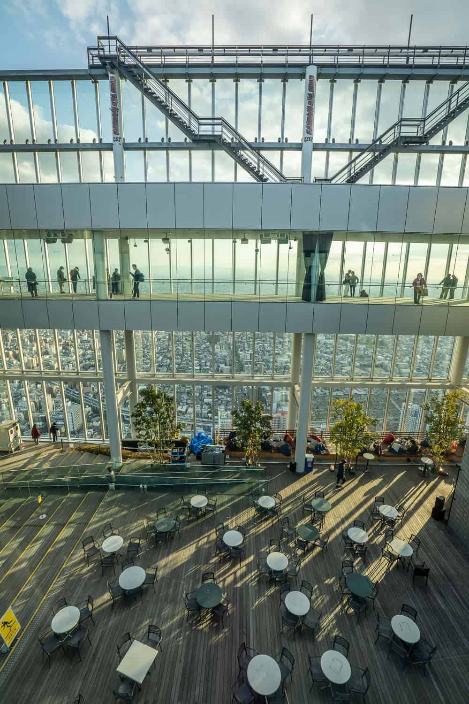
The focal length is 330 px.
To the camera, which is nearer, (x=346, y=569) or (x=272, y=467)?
(x=346, y=569)

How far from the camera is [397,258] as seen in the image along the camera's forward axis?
1395cm

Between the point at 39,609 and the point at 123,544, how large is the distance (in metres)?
2.71

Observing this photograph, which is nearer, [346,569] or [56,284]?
[346,569]

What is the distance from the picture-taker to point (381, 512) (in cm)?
1194

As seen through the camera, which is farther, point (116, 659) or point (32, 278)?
point (32, 278)

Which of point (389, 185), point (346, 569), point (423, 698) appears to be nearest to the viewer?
point (423, 698)

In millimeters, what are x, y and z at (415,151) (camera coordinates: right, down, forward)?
(8769, -9676, 16016)

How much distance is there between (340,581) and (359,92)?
65.5 ft

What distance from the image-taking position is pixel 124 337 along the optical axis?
1861cm

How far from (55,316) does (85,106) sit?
10.4 meters

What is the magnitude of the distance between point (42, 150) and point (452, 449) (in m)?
25.2

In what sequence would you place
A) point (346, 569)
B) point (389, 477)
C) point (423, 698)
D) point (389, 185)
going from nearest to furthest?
1. point (423, 698)
2. point (346, 569)
3. point (389, 185)
4. point (389, 477)

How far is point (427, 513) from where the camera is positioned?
42.6ft

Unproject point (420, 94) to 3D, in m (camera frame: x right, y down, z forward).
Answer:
(8.74, -12.08, 15.52)

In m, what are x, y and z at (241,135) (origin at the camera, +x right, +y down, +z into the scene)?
(0.35, -10.33, 15.80)

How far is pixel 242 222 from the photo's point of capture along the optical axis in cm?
1276

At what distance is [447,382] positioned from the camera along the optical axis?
61.8ft

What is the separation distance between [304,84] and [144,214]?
1035cm

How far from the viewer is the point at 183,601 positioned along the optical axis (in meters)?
9.16

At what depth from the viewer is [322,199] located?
12.5 metres

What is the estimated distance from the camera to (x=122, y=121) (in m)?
15.8

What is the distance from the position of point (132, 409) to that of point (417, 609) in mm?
15292
